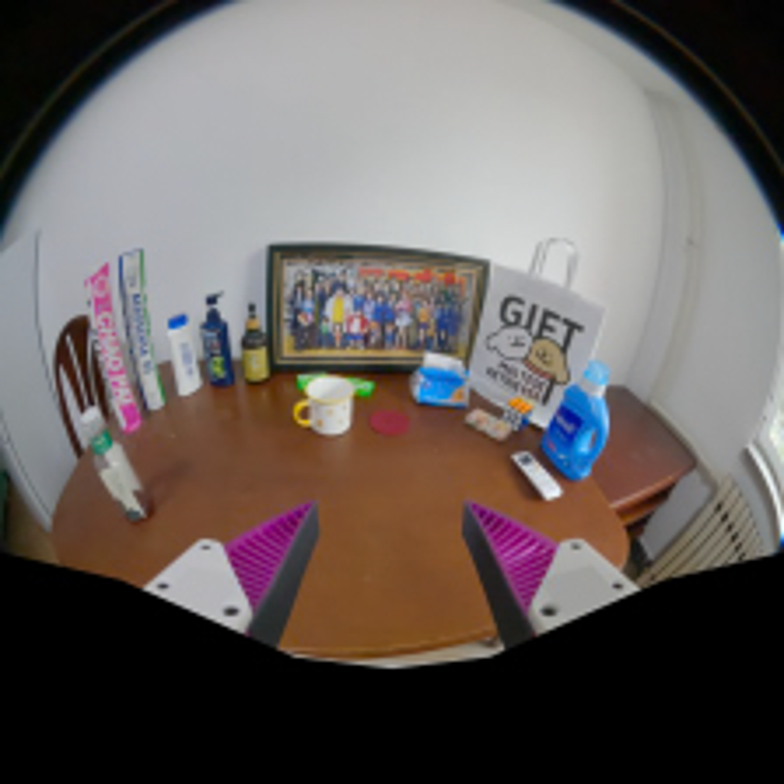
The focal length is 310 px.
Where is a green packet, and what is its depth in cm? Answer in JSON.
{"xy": [362, 386], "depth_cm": 74.2}
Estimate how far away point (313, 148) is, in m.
0.593
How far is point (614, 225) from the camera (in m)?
0.823
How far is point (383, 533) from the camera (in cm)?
42.6
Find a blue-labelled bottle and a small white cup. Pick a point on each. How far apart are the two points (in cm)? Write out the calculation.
Blue-labelled bottle: pixel (579, 432), depth: about 52.9 cm
Small white cup: pixel (327, 411), depth: about 56.7 cm
Gap across the image: about 50.0 cm
Depth gap = 56.7 - 52.9 = 3.8 cm
Straight-line distance = sqrt(gap across the image^2 + depth gap^2) = sqrt(50.0^2 + 3.8^2) = 50.1 cm
